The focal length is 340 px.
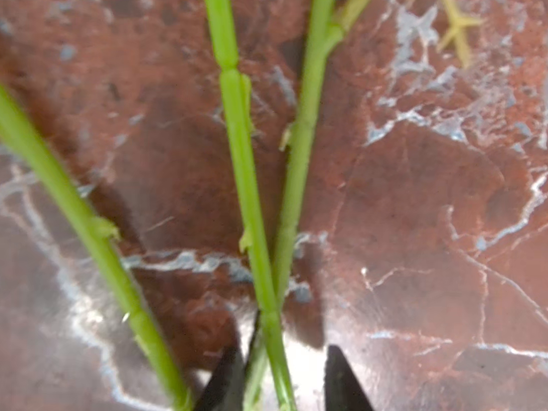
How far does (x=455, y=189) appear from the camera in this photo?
9.5cm

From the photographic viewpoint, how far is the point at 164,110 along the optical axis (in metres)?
0.08

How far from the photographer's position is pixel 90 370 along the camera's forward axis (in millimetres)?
96

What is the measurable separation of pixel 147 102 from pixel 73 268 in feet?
0.14

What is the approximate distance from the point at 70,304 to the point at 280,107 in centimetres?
7.0

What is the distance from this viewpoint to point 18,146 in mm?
73

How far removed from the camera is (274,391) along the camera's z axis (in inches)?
4.23

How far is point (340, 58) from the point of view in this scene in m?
0.08

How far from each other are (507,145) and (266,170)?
0.227ft

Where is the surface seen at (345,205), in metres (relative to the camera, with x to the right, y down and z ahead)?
(0.020, 0.000, 0.091)

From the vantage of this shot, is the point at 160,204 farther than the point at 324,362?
No

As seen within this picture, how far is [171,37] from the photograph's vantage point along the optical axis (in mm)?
72

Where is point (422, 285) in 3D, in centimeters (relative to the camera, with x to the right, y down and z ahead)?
(4.5, 2.2, 10.4)

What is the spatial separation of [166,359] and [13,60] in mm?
76

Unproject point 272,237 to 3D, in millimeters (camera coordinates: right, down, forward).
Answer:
(0, 8, 91)

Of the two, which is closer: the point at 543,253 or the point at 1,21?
the point at 1,21

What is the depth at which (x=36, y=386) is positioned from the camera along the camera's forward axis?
0.311 ft

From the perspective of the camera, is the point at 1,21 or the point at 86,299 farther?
the point at 86,299

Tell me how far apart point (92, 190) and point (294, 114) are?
51 millimetres

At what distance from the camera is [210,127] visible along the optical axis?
0.262 ft

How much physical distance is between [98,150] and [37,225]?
0.02m
